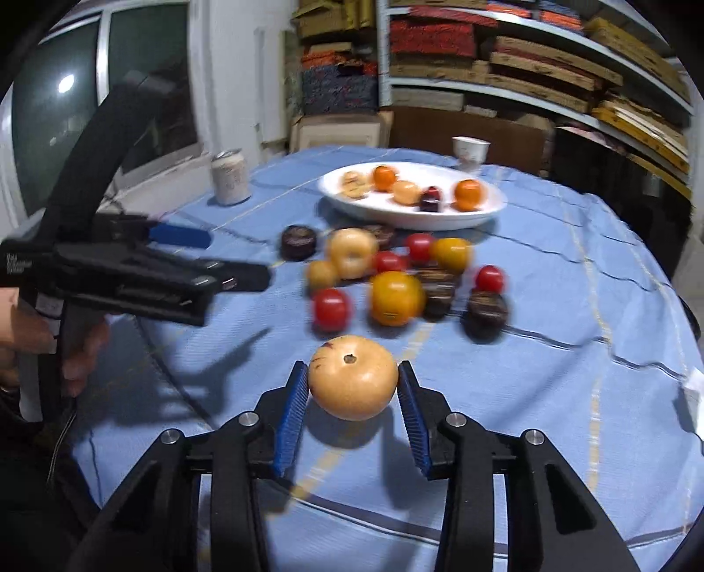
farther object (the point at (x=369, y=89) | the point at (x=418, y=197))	the point at (x=369, y=89)
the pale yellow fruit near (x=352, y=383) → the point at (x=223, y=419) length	9 centimeters
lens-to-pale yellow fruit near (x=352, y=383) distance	10 centimeters
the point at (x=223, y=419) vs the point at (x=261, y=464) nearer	the point at (x=261, y=464)
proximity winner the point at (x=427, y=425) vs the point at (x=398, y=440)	the point at (x=427, y=425)
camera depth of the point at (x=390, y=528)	9 centimeters
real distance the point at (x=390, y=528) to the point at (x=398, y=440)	5 centimeters
